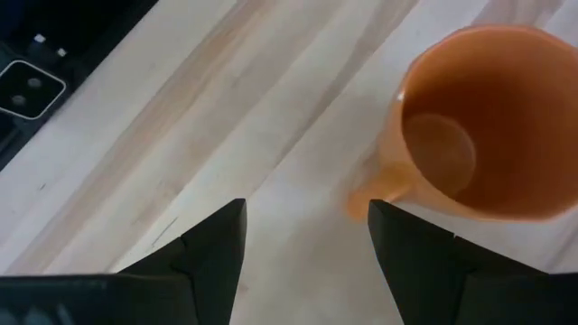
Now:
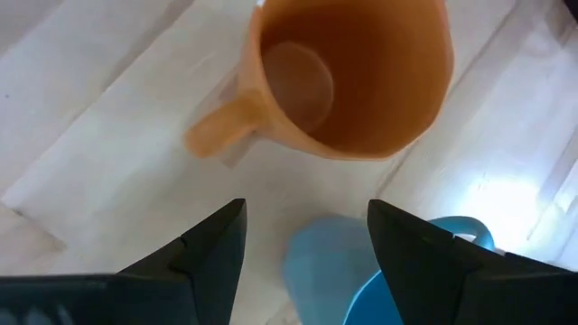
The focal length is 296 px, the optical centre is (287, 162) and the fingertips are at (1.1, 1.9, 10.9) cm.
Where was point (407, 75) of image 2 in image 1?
[562, 135]
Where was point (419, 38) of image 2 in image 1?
[571, 98]
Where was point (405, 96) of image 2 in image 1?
[562, 156]
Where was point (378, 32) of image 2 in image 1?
[520, 98]
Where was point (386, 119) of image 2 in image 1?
[541, 180]
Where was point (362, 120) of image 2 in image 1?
[513, 182]
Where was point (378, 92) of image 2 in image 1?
[529, 154]
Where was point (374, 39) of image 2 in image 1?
[516, 105]
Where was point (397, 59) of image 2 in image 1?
[547, 120]
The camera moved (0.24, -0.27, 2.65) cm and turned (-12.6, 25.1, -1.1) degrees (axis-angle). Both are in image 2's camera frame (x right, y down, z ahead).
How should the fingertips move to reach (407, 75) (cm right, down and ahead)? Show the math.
Same point in image 1: (562, 135)
Lens distortion: small, but the parallax is too slight for a reliable depth
Depth by eye ~ 14.0 cm
Right of the camera = (x - centre x) * depth / focal length = (407 - 287) * 14.0 / 296 = 5.7 cm
Down from the camera = (y - centre y) * depth / focal length = (75 - 162) * 14.0 / 296 = -4.1 cm
Offset = (right, down, depth) - fingertips = (5.7, -4.1, 14.0) - (1.1, 1.9, 10.9) = (4.6, -6.0, 3.1) cm
Would closing now pinch that exact spot? no
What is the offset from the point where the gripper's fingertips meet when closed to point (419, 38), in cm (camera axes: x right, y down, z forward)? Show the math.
Same point in image 1: (571, 98)
Lens distortion: small, but the parallax is too slight for a reliable depth
Depth by eye ~ 13.0 cm
Right of the camera = (x - centre x) * depth / focal length = (419 - 287) * 13.0 / 296 = 5.8 cm
Down from the camera = (y - centre y) * depth / focal length = (38 - 162) * 13.0 / 296 = -5.4 cm
Offset = (right, down, depth) - fingertips = (5.8, -5.4, 13.0) - (1.1, 1.9, 10.9) = (4.7, -7.3, 2.1) cm
Would closing now pinch that exact spot? no
